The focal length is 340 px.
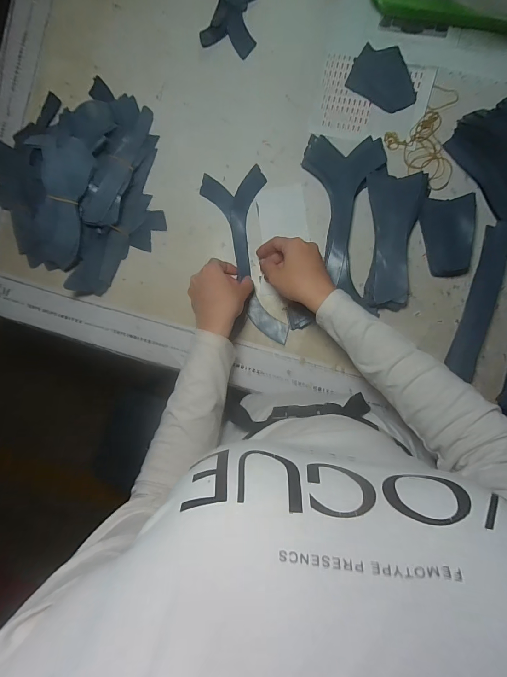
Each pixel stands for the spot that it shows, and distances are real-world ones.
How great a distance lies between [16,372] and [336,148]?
1.957 metres

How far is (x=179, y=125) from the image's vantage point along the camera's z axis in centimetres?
48.9

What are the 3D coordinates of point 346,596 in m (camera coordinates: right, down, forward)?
(0.040, 0.112, 0.146)

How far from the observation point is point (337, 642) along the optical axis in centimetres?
13.2

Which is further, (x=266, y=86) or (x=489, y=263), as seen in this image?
(x=266, y=86)

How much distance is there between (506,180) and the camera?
16.17 inches

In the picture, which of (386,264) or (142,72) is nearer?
(386,264)

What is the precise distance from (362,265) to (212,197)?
23.5 centimetres

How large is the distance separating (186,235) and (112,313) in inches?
6.29

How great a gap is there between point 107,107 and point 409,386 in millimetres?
540

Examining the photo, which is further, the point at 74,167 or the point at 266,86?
the point at 266,86

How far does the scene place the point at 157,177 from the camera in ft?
1.612

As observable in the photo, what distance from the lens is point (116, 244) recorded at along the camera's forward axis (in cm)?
48.5

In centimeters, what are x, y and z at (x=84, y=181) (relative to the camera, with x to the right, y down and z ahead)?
(-22.0, -20.5, 43.8)

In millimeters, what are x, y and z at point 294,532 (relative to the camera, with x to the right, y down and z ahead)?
(21, 98, 170)

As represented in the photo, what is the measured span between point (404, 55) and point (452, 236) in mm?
255

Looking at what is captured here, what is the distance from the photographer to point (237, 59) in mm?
475

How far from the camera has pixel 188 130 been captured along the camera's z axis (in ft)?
1.599

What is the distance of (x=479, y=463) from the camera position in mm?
292

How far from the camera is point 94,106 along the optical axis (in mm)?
472

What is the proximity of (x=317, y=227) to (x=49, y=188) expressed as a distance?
1.147 feet
